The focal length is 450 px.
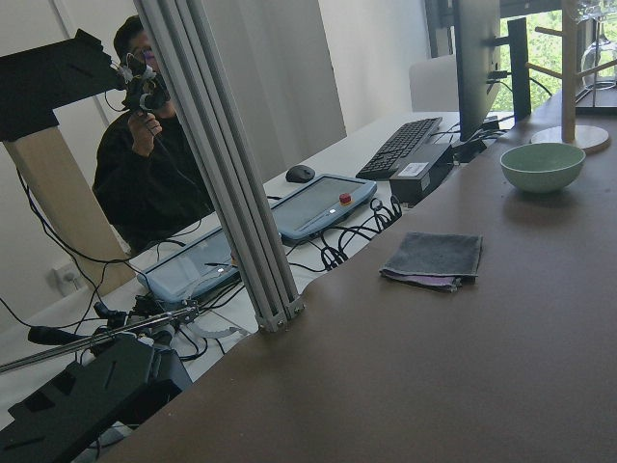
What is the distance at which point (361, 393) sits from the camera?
501mm

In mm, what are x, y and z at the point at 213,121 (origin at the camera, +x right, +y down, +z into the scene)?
(-105, -124, 492)

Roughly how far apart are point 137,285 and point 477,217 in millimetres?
776

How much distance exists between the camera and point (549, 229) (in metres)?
0.682

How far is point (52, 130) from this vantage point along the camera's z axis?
962 mm

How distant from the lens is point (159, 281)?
3.321 ft

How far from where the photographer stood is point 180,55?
459 mm

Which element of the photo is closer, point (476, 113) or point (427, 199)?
point (427, 199)

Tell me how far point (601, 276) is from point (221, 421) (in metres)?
0.500

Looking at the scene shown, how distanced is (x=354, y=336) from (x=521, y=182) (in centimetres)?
42.1

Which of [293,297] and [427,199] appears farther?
[427,199]

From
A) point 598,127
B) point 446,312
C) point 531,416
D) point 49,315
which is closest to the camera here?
point 531,416

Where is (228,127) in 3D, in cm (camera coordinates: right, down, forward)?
(-9.1, -12.1, 51.1)

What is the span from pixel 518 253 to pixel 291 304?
0.335 m

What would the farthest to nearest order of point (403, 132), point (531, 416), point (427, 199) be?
1. point (403, 132)
2. point (427, 199)
3. point (531, 416)

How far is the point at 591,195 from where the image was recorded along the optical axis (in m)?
0.736

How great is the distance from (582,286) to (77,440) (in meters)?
0.635

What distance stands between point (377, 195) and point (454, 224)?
0.434 m

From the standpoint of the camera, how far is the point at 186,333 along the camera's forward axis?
0.852 meters

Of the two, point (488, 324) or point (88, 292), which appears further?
point (88, 292)

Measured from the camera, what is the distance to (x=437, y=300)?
23.83 inches

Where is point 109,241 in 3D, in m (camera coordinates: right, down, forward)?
(-0.477, 0.018, 1.072)

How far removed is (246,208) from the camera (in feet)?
1.801
